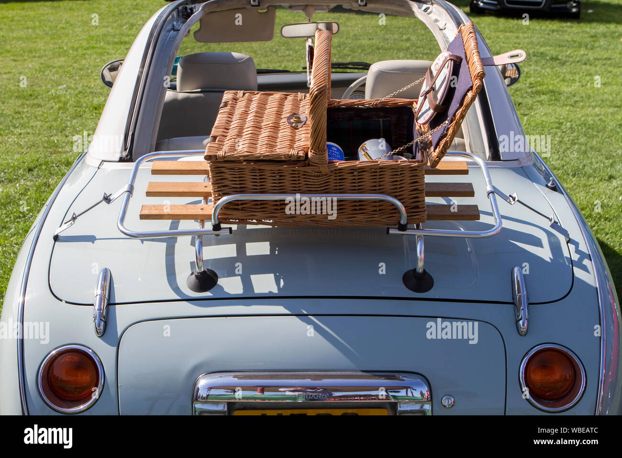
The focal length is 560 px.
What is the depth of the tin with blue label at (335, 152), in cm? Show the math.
Endpoints: (334, 142), (334, 161)
Real size ≈ 6.8 cm
Size in pixels = 161 - 142 = 19 px
Distance from the camera = focal length × real size / size in pixels = 560 × 6.8 / 19 = 200.4 cm
